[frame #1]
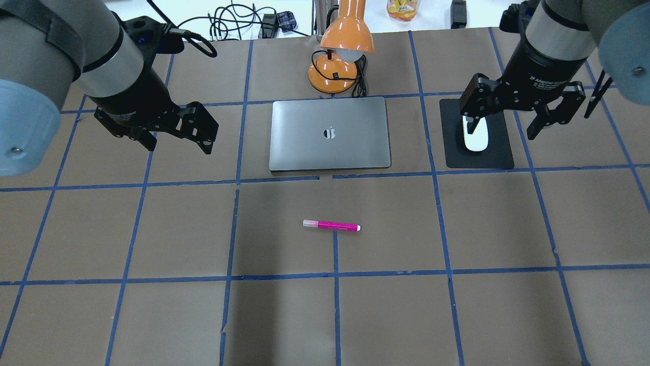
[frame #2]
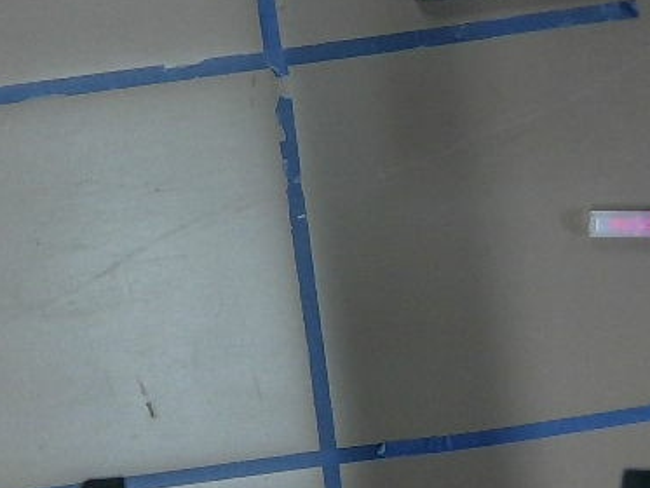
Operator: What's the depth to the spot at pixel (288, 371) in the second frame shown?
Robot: approximately 48.7 cm
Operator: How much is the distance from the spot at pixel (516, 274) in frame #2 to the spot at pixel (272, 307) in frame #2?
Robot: approximately 14.5 cm
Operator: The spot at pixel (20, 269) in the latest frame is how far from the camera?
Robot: approximately 46.9 cm
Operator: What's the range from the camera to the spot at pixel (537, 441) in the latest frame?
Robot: approximately 50.1 cm
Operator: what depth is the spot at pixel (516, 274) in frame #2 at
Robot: approximately 48.1 cm
